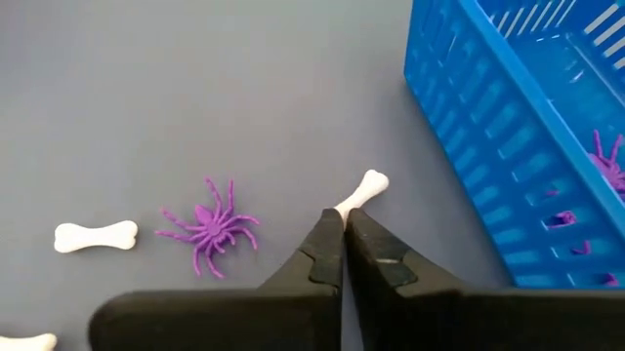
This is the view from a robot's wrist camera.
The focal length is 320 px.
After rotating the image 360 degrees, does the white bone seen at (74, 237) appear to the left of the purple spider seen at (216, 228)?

Yes.

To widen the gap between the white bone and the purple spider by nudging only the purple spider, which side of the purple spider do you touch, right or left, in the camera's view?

Left.

